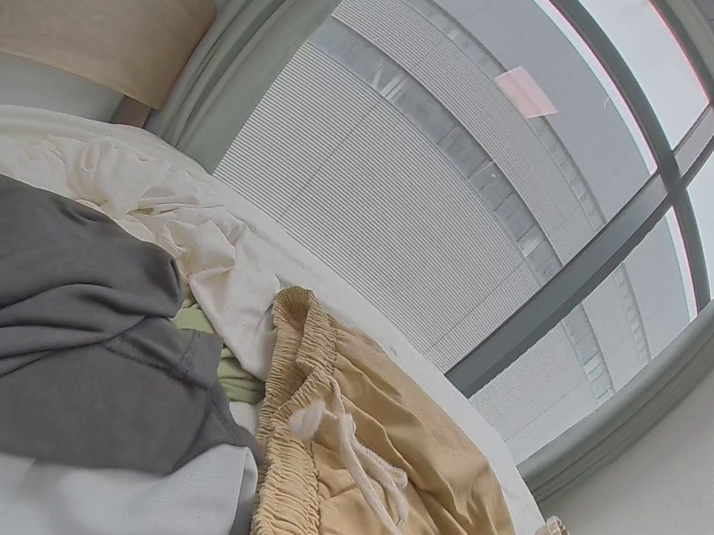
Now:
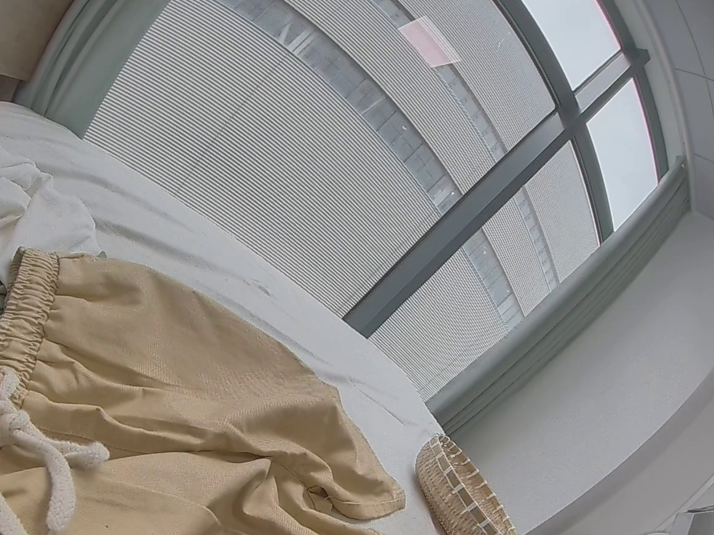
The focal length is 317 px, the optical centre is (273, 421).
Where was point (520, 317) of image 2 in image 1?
[612, 386]
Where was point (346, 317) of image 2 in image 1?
[448, 375]
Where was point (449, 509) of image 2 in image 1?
out of view
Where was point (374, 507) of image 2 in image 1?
out of view
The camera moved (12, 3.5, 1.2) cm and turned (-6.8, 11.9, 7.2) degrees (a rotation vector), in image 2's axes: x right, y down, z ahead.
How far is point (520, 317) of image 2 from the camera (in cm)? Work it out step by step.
Match in image 1: (612, 386)
Lens distortion: too large to triangulate
Depth: about 147.1 cm
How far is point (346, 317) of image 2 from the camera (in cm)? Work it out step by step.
Match in image 1: (448, 375)
Lens distortion: too large to triangulate
Depth: about 146.0 cm
